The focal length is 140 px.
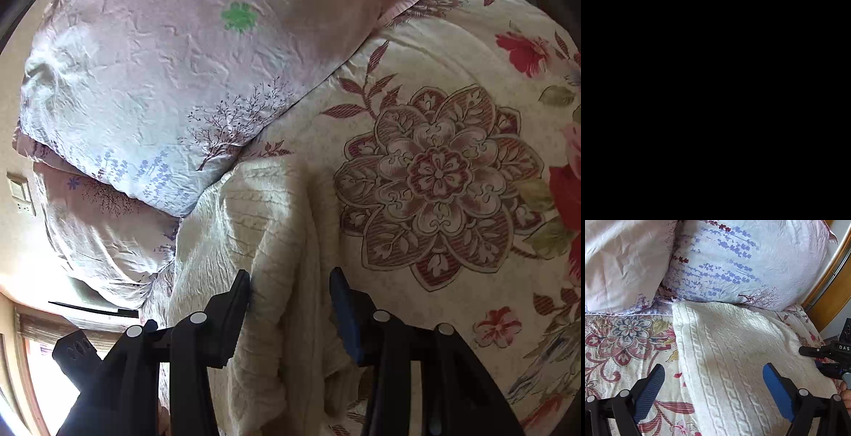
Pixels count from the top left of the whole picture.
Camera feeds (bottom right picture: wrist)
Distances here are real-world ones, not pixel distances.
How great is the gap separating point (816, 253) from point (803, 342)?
25.6 cm

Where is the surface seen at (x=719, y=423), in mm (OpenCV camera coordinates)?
(2, 92, 105)

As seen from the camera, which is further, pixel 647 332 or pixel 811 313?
pixel 811 313

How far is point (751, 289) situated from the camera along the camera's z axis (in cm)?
26.0

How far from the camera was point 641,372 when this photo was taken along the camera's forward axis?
0.481 ft

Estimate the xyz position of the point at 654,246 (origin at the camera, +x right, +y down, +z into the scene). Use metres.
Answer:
(-0.084, -0.110, 0.140)

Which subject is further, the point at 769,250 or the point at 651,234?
the point at 769,250

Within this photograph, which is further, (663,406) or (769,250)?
(769,250)

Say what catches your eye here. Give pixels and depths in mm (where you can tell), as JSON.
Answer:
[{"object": "wooden headboard", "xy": [846, 270]}, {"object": "cream cable-knit sweater", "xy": [737, 366]}, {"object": "floral bedspread", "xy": [605, 353], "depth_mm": 137}]

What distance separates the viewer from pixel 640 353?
0.536 ft

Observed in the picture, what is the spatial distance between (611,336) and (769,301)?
0.335 m

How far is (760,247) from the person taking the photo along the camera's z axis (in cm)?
19.1

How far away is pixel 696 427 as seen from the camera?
0.419ft

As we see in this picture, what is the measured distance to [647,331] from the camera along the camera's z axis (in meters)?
0.189

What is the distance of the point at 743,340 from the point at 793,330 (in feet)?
0.823

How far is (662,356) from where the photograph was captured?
175mm

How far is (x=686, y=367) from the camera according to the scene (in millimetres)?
143

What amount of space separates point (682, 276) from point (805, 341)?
1.257 ft
